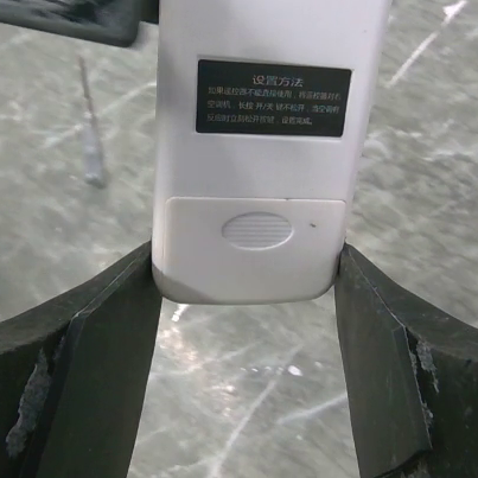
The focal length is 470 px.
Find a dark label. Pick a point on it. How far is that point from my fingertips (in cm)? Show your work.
Where the fingertips would meet: pixel (246, 254), depth ≈ 14.9 cm
Dark label: pixel (243, 97), depth ≈ 10.8 cm
Ahead = object depth - fingertip depth = 10.8 - 14.9 = -4.1 cm
Right of the fingertips ≈ 0.1 cm
Down from the fingertips ≈ -4.1 cm
Total distance = sqrt(ahead^2 + right^2 + down^2) = sqrt((-4.1)^2 + 0.1^2 + (-4.1)^2) = 5.8 cm
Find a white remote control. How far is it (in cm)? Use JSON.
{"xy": [274, 0], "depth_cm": 10.1}
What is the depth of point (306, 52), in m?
0.107
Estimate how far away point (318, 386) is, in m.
0.291
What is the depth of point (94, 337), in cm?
8.8
